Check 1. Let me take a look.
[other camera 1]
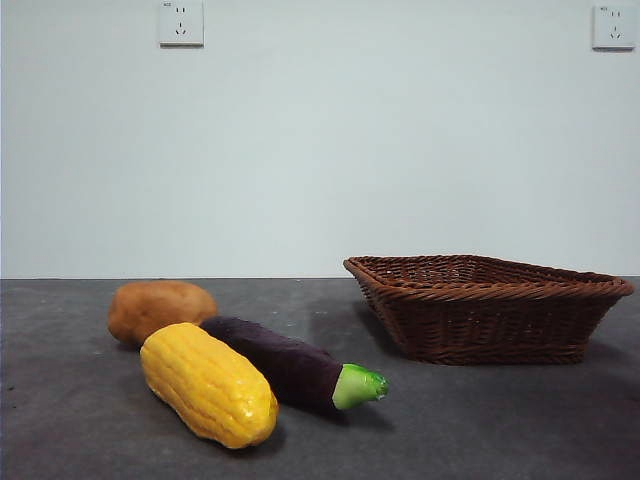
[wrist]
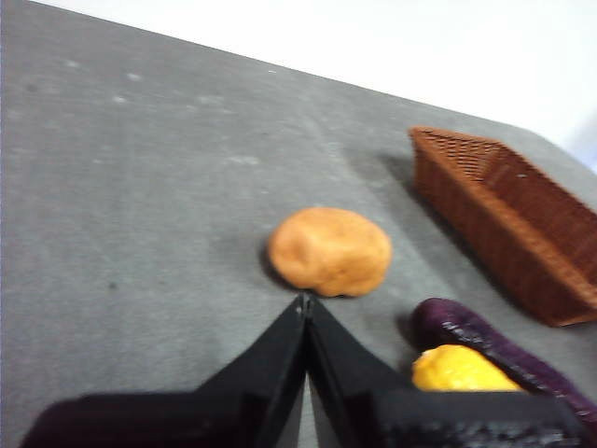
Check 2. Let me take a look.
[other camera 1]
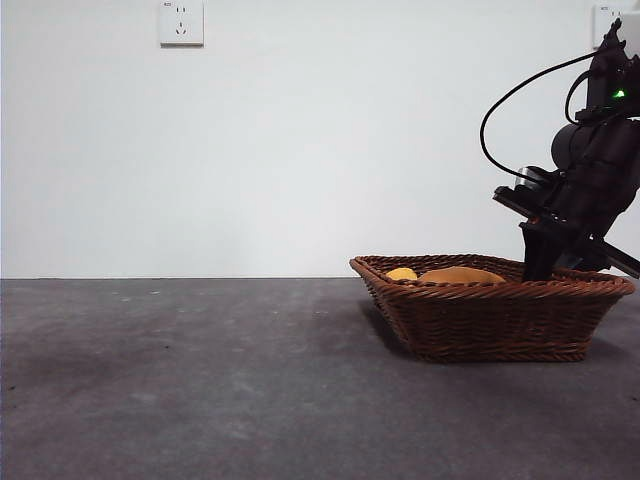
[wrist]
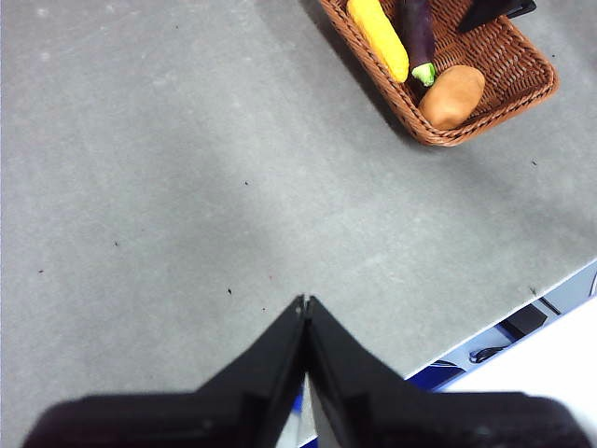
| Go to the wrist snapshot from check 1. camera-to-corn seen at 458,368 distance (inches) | 9.7 |
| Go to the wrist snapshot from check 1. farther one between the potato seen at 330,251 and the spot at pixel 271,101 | spot at pixel 271,101 |
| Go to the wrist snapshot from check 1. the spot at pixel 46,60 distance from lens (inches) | 17.8 |
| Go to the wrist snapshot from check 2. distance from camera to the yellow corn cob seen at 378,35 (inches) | 19.3 |
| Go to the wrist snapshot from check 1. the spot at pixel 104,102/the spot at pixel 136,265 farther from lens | spot at pixel 104,102 |
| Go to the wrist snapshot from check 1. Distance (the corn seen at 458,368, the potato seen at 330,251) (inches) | 4.0 |
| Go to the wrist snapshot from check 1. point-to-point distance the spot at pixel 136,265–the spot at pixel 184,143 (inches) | 7.0 |
